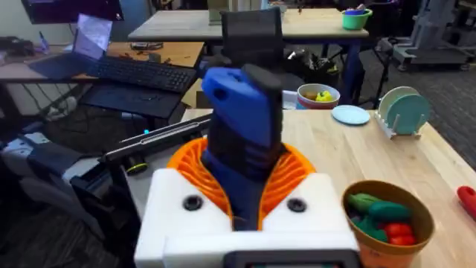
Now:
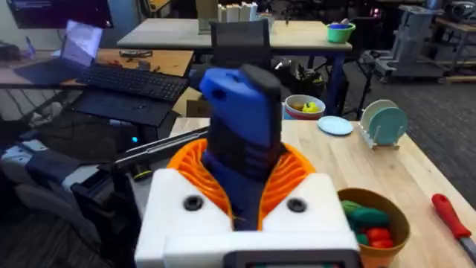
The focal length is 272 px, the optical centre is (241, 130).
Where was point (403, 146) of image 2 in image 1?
[425, 135]
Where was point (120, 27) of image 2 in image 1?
[130, 19]
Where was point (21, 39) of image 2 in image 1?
[35, 34]
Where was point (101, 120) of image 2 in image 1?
[114, 114]
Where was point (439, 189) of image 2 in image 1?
[466, 181]
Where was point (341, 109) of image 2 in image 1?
[357, 98]
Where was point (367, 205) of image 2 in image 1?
[386, 198]
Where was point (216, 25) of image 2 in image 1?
[226, 15]
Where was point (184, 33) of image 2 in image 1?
[194, 24]
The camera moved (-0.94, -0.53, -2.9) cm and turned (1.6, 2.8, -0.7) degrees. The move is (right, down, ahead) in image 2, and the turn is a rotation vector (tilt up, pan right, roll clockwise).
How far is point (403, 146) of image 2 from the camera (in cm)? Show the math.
In image 1: (425, 135)
Lens distortion: small
With the camera's turn undone = (425, 135) rotated by (-1.6, -2.8, 0.7) degrees = (406, 144)
Shift in x = 406 - 403 = 3 px, too small to triangulate
Depth: about 83.6 cm
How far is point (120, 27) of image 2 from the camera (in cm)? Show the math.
In image 1: (130, 19)
Lens distortion: small
With the camera's turn undone = (130, 19) rotated by (-1.6, -2.8, 0.7) degrees = (117, 24)
Shift in x = 117 - 120 = -3 px, too small to triangulate
Depth: about 287.7 cm
